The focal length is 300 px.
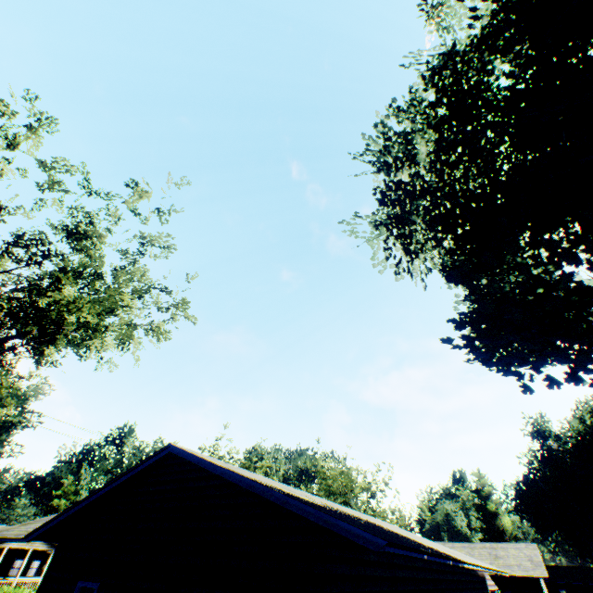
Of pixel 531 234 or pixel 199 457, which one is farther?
pixel 531 234

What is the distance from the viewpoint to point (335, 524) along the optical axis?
545cm

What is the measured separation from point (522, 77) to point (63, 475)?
285 feet

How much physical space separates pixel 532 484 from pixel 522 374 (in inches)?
2924

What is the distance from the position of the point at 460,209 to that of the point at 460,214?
1.12 meters

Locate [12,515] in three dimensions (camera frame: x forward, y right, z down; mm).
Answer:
(78625, -75308, 58109)

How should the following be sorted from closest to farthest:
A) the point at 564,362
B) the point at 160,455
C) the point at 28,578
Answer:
the point at 564,362 < the point at 160,455 < the point at 28,578

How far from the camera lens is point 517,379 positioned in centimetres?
1052

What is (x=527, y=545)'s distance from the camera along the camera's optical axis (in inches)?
1036

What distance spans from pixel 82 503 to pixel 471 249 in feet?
56.6

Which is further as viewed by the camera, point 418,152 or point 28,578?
point 28,578

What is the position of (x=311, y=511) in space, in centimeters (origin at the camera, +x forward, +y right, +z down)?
(572, 30, 416)

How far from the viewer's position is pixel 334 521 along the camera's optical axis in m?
5.43

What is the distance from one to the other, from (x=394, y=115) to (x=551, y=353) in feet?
42.8

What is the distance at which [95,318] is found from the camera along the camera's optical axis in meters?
12.7

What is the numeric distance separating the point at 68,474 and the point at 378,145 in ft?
280

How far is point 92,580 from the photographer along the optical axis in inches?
325

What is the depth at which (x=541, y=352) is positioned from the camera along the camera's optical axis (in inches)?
348

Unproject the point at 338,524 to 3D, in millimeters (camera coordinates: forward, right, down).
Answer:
(5430, 772, 4183)

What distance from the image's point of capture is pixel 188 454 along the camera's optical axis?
8328 millimetres

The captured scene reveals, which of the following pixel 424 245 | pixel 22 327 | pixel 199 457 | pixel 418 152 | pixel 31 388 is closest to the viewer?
pixel 199 457

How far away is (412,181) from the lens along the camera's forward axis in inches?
496

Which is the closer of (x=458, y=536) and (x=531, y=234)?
(x=531, y=234)
